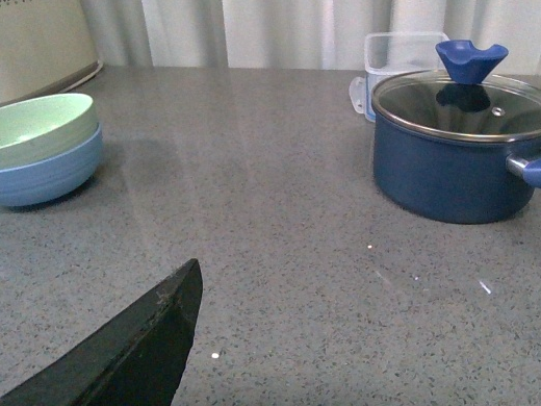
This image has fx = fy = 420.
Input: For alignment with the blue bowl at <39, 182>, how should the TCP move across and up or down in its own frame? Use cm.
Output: left 26.9 centimeters; down 11.6 centimeters
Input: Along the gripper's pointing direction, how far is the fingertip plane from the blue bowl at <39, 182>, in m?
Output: 0.236 meters
